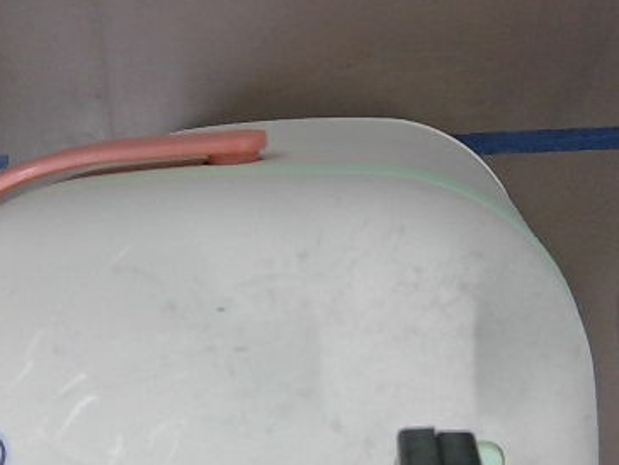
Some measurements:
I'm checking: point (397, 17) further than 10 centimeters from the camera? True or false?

true

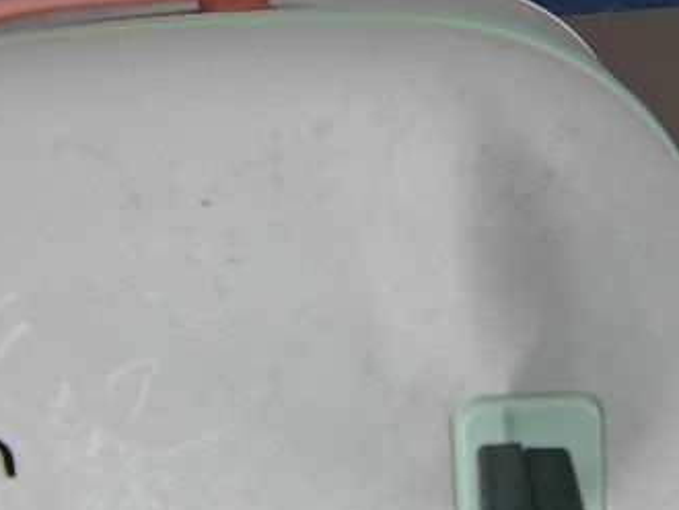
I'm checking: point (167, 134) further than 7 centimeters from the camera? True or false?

true

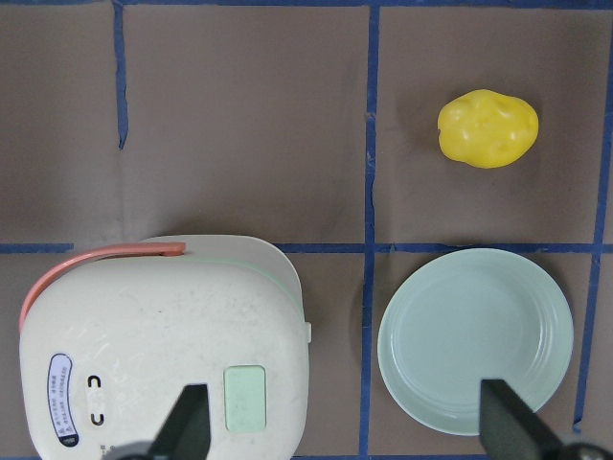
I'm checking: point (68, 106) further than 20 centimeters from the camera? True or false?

true

